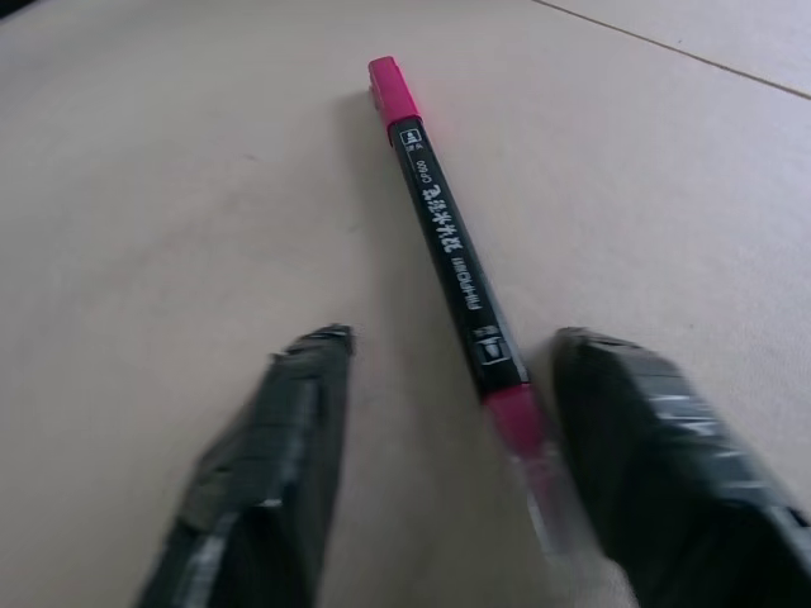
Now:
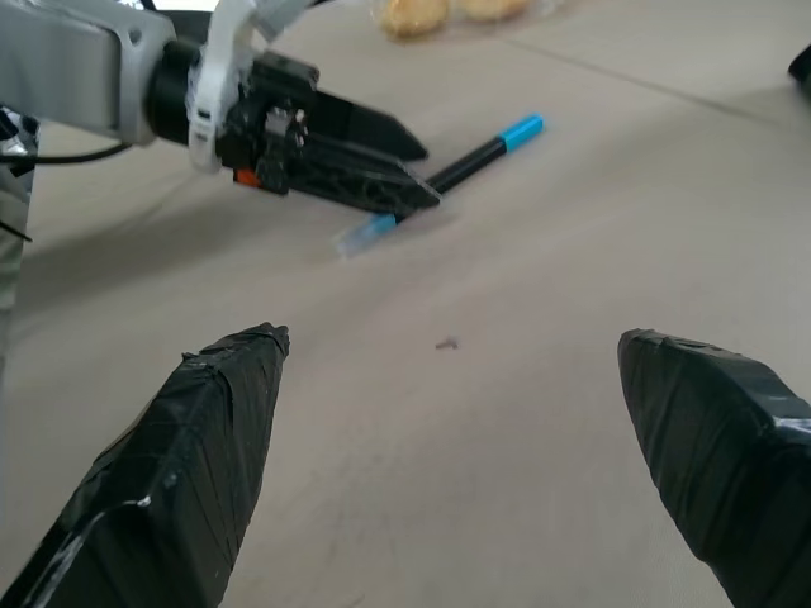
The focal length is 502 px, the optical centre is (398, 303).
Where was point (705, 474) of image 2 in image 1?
on the gripper
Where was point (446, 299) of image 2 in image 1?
out of view
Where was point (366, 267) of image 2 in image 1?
out of view
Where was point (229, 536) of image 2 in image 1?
on the gripper
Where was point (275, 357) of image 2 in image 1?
on the gripper
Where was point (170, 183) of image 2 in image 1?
out of view
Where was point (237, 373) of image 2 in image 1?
on the gripper
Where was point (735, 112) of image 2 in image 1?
out of view
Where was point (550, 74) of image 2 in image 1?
out of view
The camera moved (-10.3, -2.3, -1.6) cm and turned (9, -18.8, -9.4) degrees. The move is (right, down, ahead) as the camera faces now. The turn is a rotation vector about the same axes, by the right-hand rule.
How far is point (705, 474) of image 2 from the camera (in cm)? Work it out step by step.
Same point in image 1: it moves with the camera, so can't triangulate
Depth ≈ 7.1 cm
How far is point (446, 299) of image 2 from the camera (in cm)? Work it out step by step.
Same point in image 1: out of view, so can't triangulate
Depth ≈ 20.3 cm
